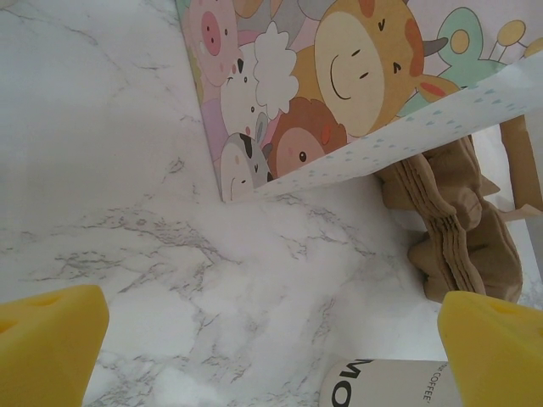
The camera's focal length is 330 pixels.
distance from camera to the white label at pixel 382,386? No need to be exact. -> Approx. 21 centimeters.
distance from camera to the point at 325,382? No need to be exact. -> Approx. 25 centimeters.
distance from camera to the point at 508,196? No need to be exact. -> Approx. 50 centimeters.
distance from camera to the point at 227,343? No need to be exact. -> Approx. 21 centimeters.
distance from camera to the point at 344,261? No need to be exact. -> Approx. 29 centimeters.
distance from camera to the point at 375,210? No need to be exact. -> Approx. 33 centimeters.
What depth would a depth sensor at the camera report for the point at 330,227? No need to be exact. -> Approx. 29 centimeters.
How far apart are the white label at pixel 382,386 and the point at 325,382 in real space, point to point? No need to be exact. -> Approx. 5 centimeters.
